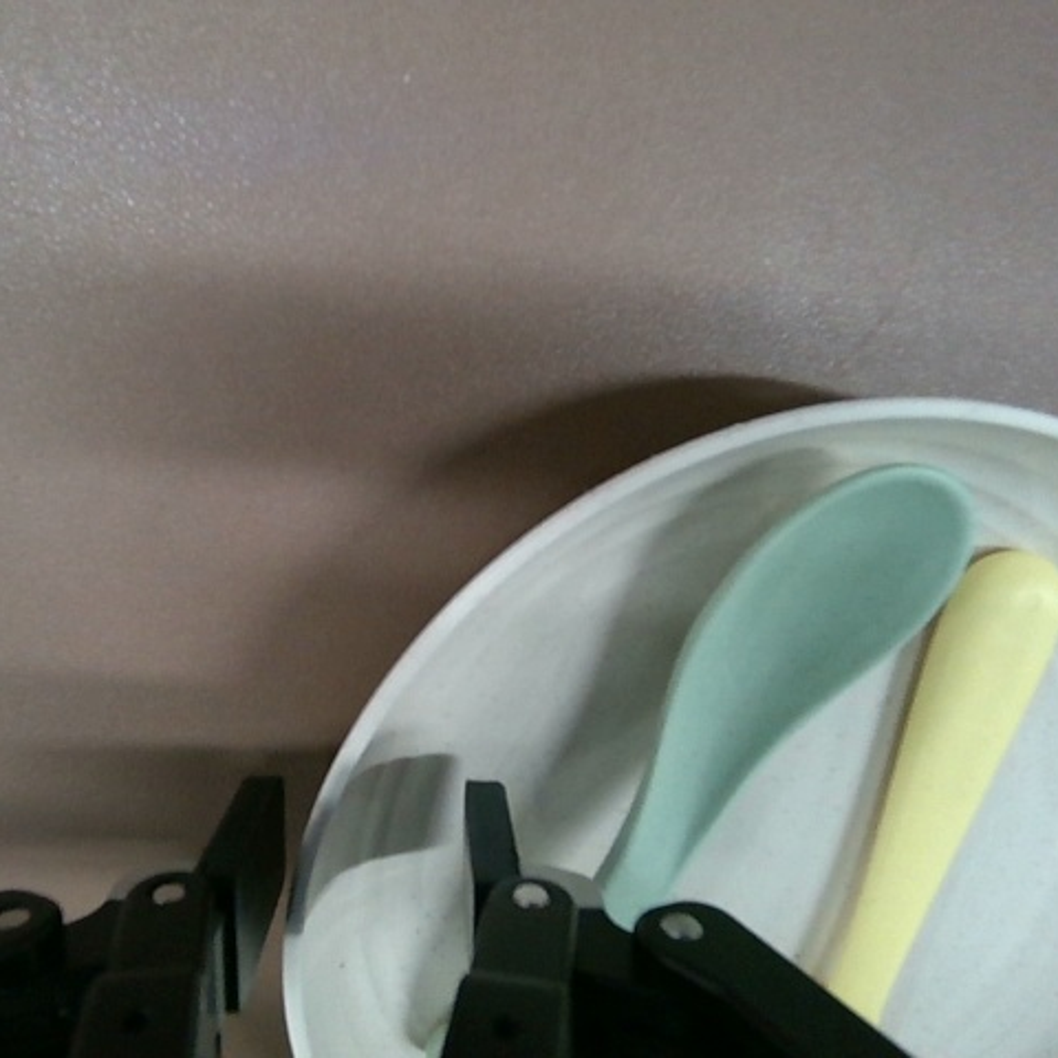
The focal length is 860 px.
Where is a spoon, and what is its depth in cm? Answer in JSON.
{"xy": [851, 574], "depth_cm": 14.6}
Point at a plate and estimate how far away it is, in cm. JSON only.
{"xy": [530, 688], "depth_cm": 16.2}
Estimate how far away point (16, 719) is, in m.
0.150
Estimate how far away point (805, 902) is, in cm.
18.5
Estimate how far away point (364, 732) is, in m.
0.138
